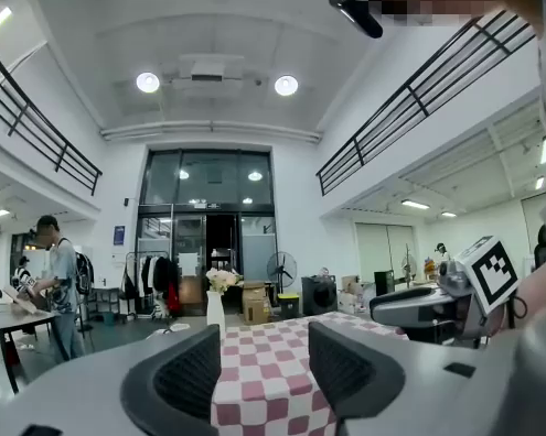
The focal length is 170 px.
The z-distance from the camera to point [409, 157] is 2.01 m.
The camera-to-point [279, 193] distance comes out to 3.97 m.
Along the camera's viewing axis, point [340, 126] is 3.70 m out.
